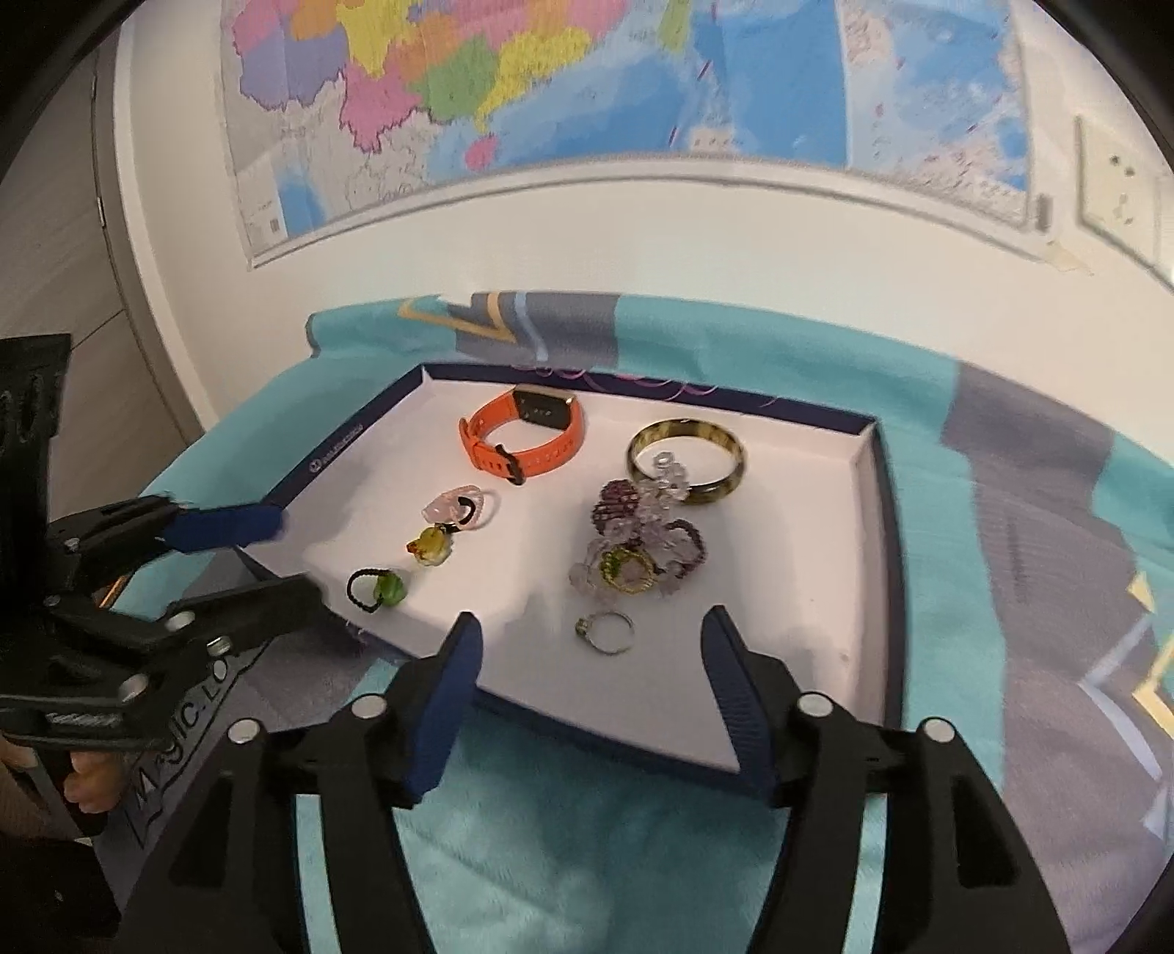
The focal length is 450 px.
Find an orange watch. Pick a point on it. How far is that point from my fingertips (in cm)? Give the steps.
Where the fingertips would meet: pixel (592, 631), depth ≈ 12.9 cm
Orange watch: pixel (540, 405), depth ≈ 25.9 cm
Forward = object depth − fingertip depth = 25.9 − 12.9 = 13.0 cm
Right of the fingertips ≈ -3.0 cm
Down from the fingertips ≈ -9.6 cm
Straight-line distance = √(forward² + right² + down²) = √(13.0² + (-3.0)² + (-9.6)²) = 16.4 cm
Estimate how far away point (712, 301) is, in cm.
29.6
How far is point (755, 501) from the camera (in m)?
0.21
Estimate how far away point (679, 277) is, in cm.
29.6
